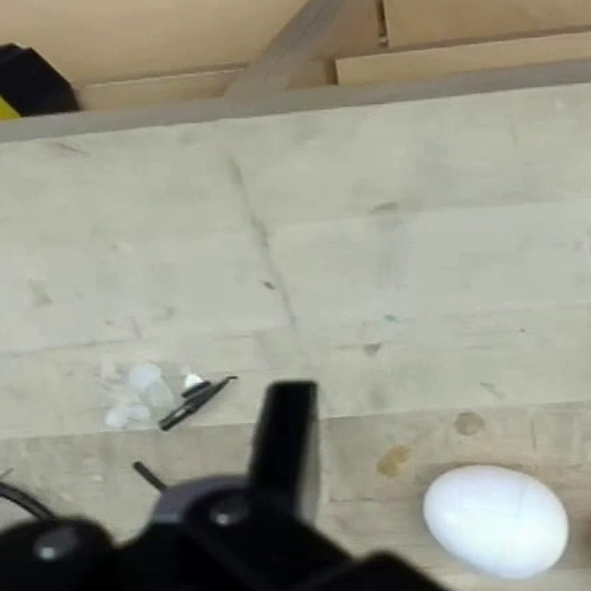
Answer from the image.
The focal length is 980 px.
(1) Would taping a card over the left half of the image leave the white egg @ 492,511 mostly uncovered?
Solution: yes
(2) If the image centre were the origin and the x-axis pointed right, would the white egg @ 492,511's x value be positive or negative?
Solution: positive
